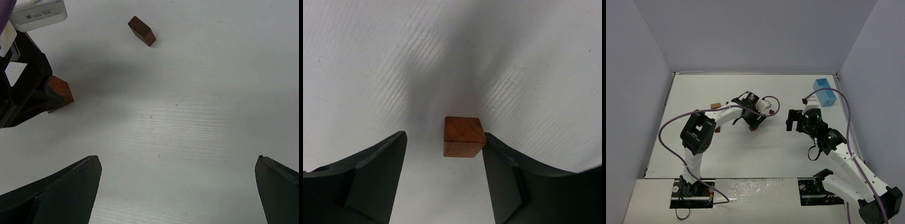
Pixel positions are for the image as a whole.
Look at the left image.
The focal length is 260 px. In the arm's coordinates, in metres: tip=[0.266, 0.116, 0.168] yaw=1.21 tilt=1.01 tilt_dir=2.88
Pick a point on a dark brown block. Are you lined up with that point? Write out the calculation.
Dark brown block: pixel (142, 31)
Where the gripper would land if lowered straight down: (199, 162)
Gap right in the image ≈ -0.065 m
Gap up in the image ≈ 0.158 m
Image right, in the arm's axes = (cos(yaw), sin(yaw)) = (cos(1.21), sin(1.21)) = (0.353, 0.936)
Image up, in the arm's axes = (-sin(yaw), cos(yaw)) = (-0.936, 0.353)
Move = gap right × image right + gap up × image up = -0.065 × (0.353, 0.936) + 0.158 × (-0.936, 0.353) = (-0.171, -0.005) m
New position = tip + move = (0.266, 0.116) + (-0.171, -0.005) = (0.095, 0.111) m
Length of the move = √((-0.171)² + (-0.005)²) = 0.171 m
Lined up (within 0.02 m)? 0.171 ≥ 0.02, so no
